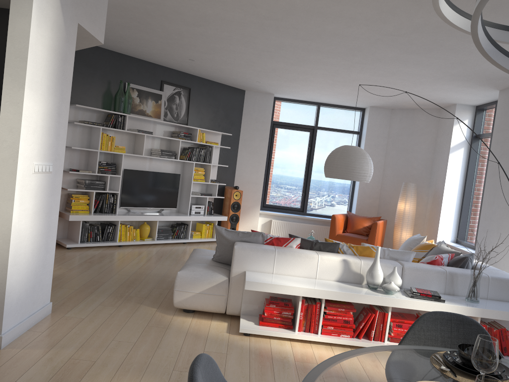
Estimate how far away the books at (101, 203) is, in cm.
680.5
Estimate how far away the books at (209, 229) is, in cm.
831.0
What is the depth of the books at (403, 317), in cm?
406.1
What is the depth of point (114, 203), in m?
6.902
